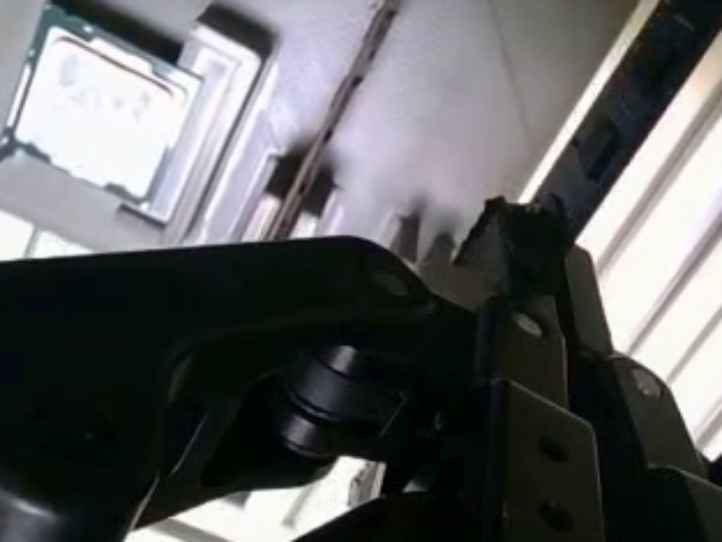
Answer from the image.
The z-distance from the camera to the surface at 74,374 is 8.0 cm.
The ram located at 688,28 is at a depth of 14.0 cm.
The camera's distance to the surface at 335,342 comes out to 10.1 cm.
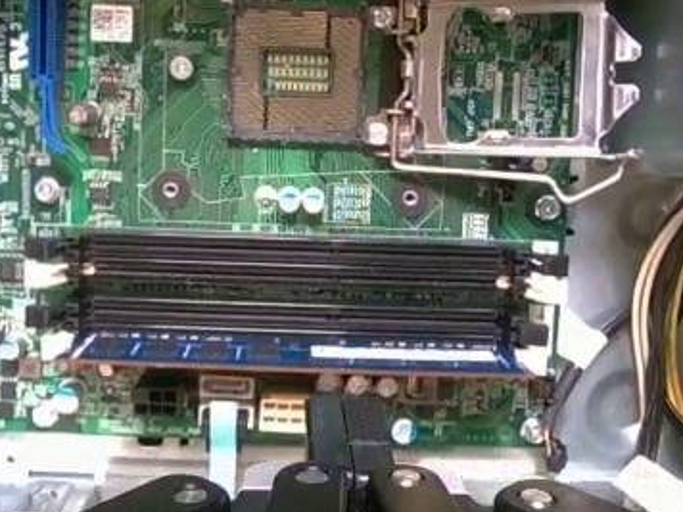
The z-distance from the camera to the surface at 643,104 is 21.2 cm.
The ram located at 300,351 is at a depth of 22.9 cm.
The camera's distance to the surface at 261,114 comes out to 23.2 cm.
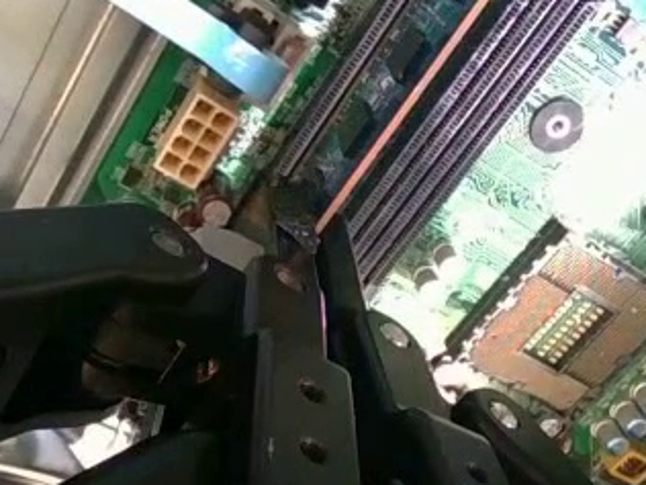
The z-distance from the camera to the surface at 442,193 is 18.0 cm.
The ram located at 426,76 is at a depth of 16.6 cm.
The camera's distance to the surface at 377,86 comes out to 16.8 cm.
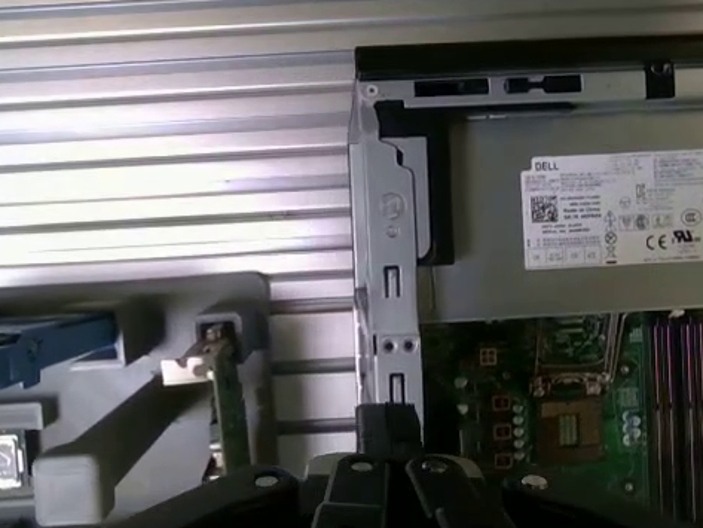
The z-distance from the camera to the ram located at 226,406 is 30.9 cm.
The surface at 150,521 is at a depth of 9.4 cm.
The camera's distance to the surface at 309,269 comes out to 37.8 cm.
